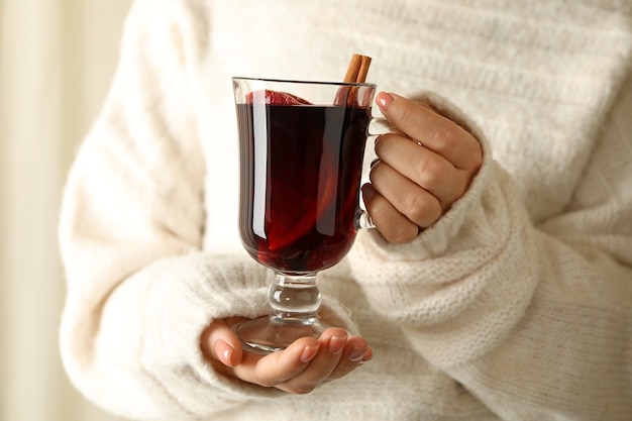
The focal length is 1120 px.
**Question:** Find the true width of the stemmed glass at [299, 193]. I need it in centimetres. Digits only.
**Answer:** 6.4

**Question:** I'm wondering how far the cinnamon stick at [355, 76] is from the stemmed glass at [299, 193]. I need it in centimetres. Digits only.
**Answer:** 7.7

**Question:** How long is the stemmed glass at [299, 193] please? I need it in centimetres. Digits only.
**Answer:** 14.6

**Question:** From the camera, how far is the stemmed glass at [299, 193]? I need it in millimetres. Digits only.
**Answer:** 603

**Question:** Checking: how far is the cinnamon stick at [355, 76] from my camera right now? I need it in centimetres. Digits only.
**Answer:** 62.6

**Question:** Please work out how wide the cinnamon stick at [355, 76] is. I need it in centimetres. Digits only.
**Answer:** 1.1

